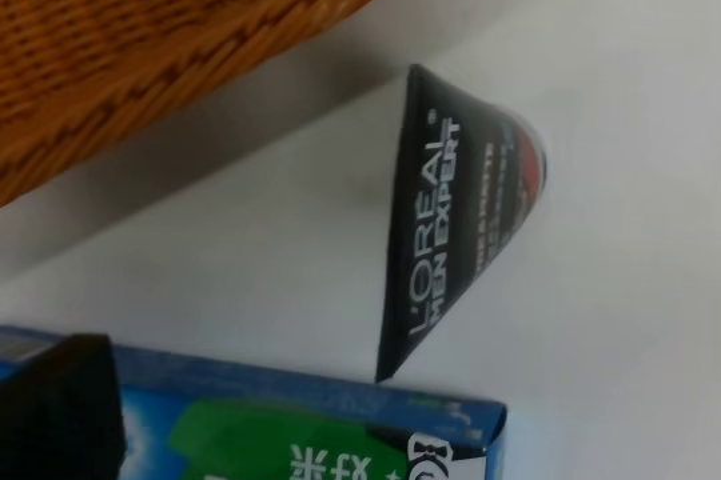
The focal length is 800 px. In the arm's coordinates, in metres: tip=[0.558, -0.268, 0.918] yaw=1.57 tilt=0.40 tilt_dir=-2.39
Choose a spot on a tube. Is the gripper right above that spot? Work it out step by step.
Tube: pixel (449, 218)
Where the gripper would land: (579, 227)
Offset right in the picture ≈ -0.024 m
Offset up in the picture ≈ 0.016 m
Picture right, in the arm's axes = (cos(yaw), sin(yaw)) = (cos(1.57), sin(1.57)) = (0.001, 1.000)
Picture up, in the arm's axes = (-sin(yaw), cos(yaw)) = (-1.000, 0.001)
Move = offset right × picture right + offset up × picture up = -0.024 × (0.001, 1.000) + 0.016 × (-1.000, 0.001) = (-0.016, -0.024) m
New position = tip + move = (0.558, -0.268) + (-0.016, -0.024) = (0.542, -0.292) m
Length of the move = √((-0.016)² + (-0.024)²) = 0.029 m
Lined up (within 0.02 m)? 0.029 ≥ 0.02, so no
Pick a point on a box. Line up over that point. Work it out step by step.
Box: pixel (294, 447)
Where the gripper would land: (579, 227)
Offset right in the picture ≈ -0.100 m
Offset up in the picture ≈ -0.080 m
Picture right, in the arm's axes = (cos(yaw), sin(yaw)) = (cos(1.57), sin(1.57)) = (0.001, 1.000)
Picture up, in the arm's axes = (-sin(yaw), cos(yaw)) = (-1.000, 0.001)
Move = offset right × picture right + offset up × picture up = -0.100 × (0.001, 1.000) + (-0.080) × (-1.000, 0.001) = (0.080, -0.100) m
New position = tip + move = (0.558, -0.268) + (0.080, -0.100) = (0.638, -0.368) m
Length of the move = √(0.080² + (-0.100)²) = 0.128 m
Lined up before the move (within 0.02 m)? 0.128 ≥ 0.02, so no
